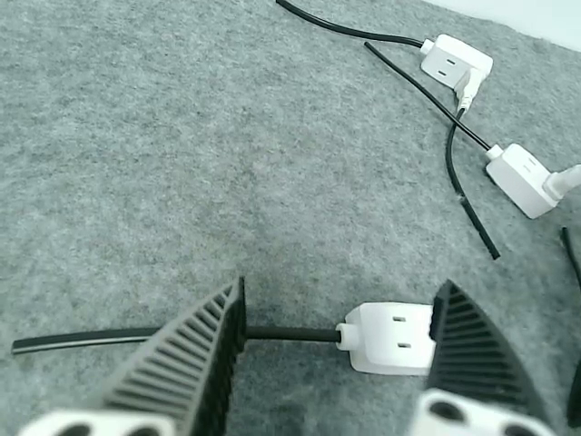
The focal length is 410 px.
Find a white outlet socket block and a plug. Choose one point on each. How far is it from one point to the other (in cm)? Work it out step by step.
White outlet socket block: at (386, 340), depth ~ 18.0 cm
Plug: at (460, 67), depth ~ 32.6 cm
Gap in the image plane ~ 19.7 cm
Depth gap = 32.6 - 18.0 = 14.6 cm
Distance = sqrt(gap in the image plane**2 + depth gap**2) = sqrt(19.7**2 + 14.6**2) = 24.5 cm
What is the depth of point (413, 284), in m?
0.223
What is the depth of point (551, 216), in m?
0.295
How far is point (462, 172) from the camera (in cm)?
29.0
